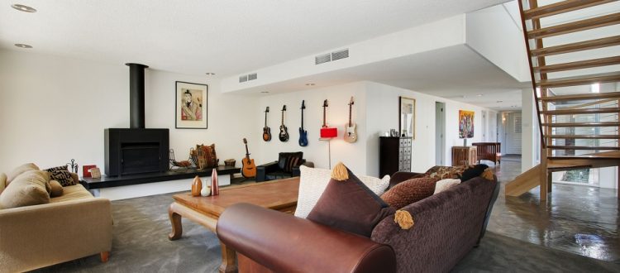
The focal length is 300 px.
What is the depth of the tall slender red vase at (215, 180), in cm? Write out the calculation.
Opposite edges: (213, 168), (215, 196)
Real size ~ 27.6 cm
Apparent size = sqrt((215 - 213)**2 + (196 - 168)**2) = 28 px
Depth = focal length * real size / apparent size = 300 * 27.6 / 28 = 295.7 cm
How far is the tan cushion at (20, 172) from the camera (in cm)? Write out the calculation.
Opposite edges: (5, 182), (38, 167)
Real size ~ 42.1 cm
Apparent size = sqrt((38 - 5)**2 + (182 - 167)**2) = 36 px
Depth = focal length * real size / apparent size = 300 * 42.1 / 36 = 350.8 cm
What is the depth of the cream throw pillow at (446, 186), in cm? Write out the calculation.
Opposite edges: (433, 192), (460, 180)
Real size ~ 21.0 cm
Apparent size = sqrt((460 - 433)**2 + (192 - 180)**2) = 30 px
Depth = focal length * real size / apparent size = 300 * 21.0 / 30 = 210.0 cm
